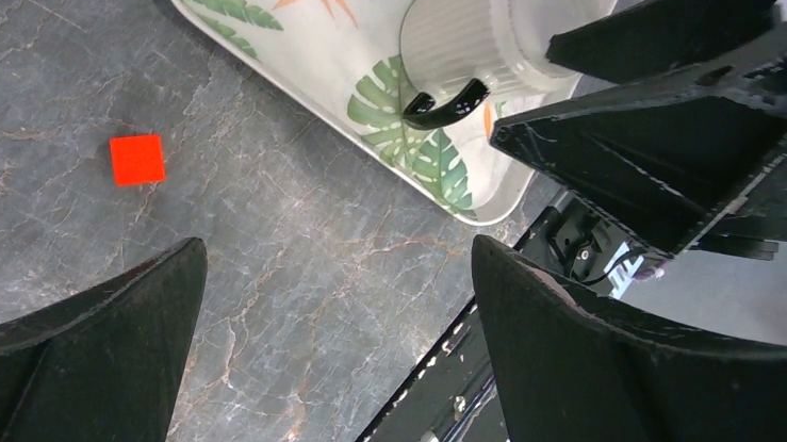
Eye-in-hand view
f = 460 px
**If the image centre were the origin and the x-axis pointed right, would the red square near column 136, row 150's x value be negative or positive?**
negative

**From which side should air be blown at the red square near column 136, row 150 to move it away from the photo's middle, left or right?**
right

